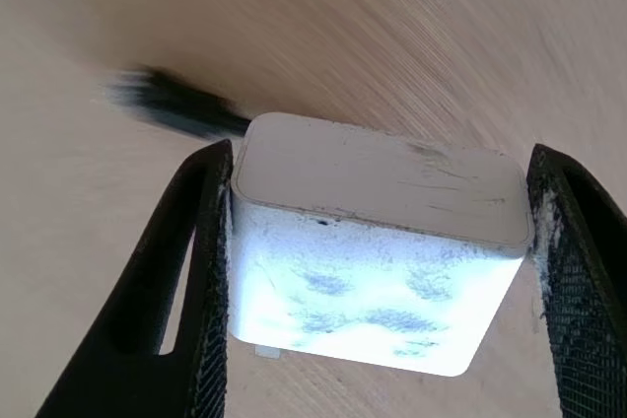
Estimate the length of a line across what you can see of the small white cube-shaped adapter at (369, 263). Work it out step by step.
True size ≈ 4.9 cm
Edges: (356, 361), (388, 135)
Apparent size = √((388 − 356)² + (361 − 135)²) = 228 px
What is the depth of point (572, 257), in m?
0.10
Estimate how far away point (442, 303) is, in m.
0.12
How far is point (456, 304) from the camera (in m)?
0.12
